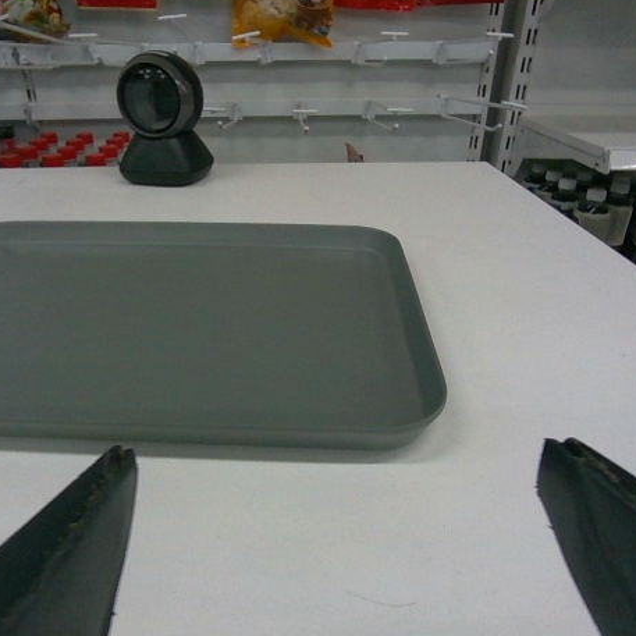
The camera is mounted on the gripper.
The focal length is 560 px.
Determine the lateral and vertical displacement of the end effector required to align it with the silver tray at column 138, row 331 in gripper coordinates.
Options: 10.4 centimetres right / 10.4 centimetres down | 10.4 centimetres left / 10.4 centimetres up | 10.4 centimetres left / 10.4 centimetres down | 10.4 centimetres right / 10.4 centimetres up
10.4 centimetres left / 10.4 centimetres down
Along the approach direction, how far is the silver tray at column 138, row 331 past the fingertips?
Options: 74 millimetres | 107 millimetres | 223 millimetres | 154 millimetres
223 millimetres
